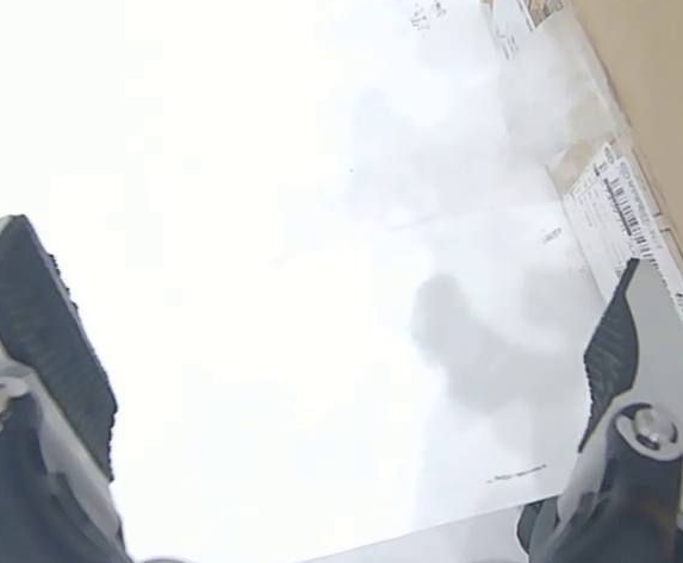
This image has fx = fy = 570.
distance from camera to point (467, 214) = 36.0 centimetres
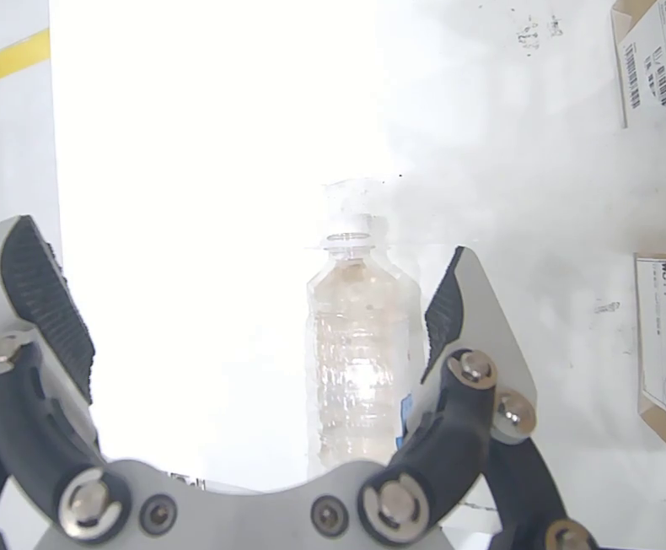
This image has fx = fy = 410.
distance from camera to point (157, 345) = 33.8 centimetres
